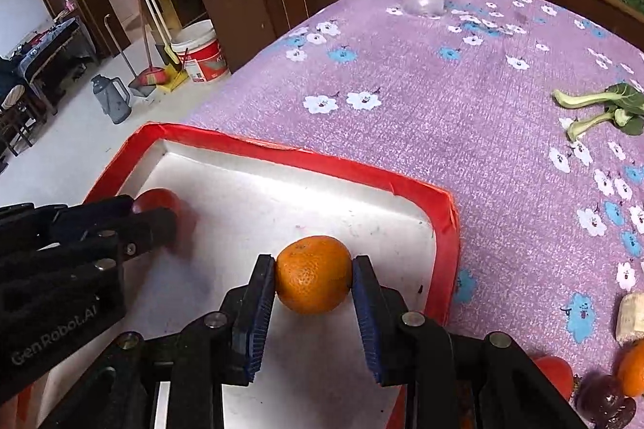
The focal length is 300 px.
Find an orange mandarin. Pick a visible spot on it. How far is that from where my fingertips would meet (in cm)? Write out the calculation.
Where the fingertips would meet: pixel (313, 269), depth ≈ 12.9 cm
Orange mandarin: pixel (314, 274), depth ≈ 10.9 cm
Forward = object depth − fingertip depth = 10.9 − 12.9 = -2.0 cm
Right of the fingertips ≈ 0.0 cm
Down from the fingertips ≈ -0.4 cm
Total distance = √(forward² + right² + down²) = √((-2.0)² + 0.0² + (-0.4)²) = 2.0 cm
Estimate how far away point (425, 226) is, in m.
0.146
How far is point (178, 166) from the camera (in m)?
0.194
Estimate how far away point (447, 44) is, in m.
0.256
